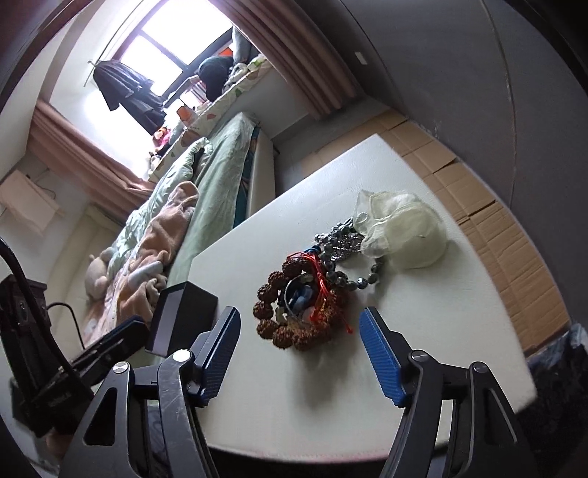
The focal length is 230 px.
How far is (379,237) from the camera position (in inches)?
7.39

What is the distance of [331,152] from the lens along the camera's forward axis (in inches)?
47.58

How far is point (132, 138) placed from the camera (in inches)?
69.43

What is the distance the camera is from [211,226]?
0.584 m

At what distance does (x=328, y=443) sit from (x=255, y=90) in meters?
1.840

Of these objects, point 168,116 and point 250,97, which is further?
point 168,116

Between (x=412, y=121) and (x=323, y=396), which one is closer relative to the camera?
(x=323, y=396)

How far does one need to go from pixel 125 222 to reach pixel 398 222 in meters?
2.731

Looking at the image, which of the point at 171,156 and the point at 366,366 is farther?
the point at 171,156

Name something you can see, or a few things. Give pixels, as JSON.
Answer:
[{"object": "brown bead bracelet", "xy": [294, 331]}, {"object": "silver-grey bead necklace", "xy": [341, 242]}]

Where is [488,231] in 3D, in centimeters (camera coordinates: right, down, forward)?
(55.5, -6.3, 48.3)

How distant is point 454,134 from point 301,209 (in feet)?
2.383

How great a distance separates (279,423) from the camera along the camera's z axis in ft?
0.542

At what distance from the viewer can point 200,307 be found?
298 mm

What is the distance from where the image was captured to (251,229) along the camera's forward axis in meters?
0.369

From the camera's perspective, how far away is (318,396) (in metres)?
0.162

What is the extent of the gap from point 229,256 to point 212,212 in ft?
0.996

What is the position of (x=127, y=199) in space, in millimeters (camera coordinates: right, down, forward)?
(-1706, -536, 1761)
